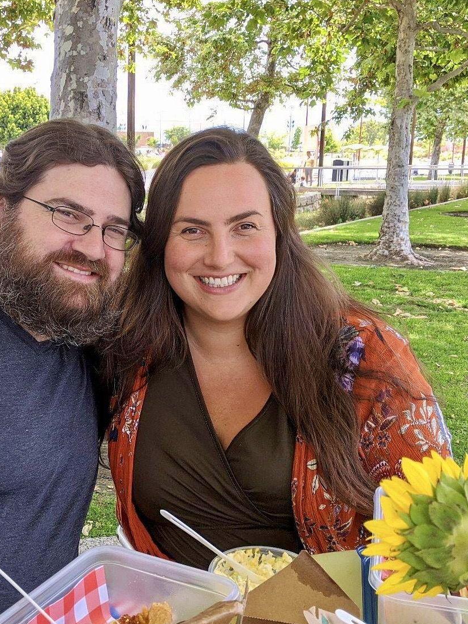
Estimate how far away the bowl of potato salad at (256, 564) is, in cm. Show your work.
Edge pixels: (209, 571), (297, 555)
Real size across the line of sight: about 7.6 cm
Size in the image = sqrt((297 - 209)^2 + (571 - 555)^2) = 89 px
Focal length: about 690 px
Distance = focal length * real size / size in the image = 690 * 7.6 / 89 = 58.9 cm
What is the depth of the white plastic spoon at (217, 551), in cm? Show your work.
Edge pixels: (160, 512), (260, 583)
Real size across the line of sight: about 9.3 cm
Size in the image = sqrt((260 - 160)^2 + (583 - 512)^2) = 123 px
Distance = focal length * real size / size in the image = 690 * 9.3 / 123 = 52.2 cm
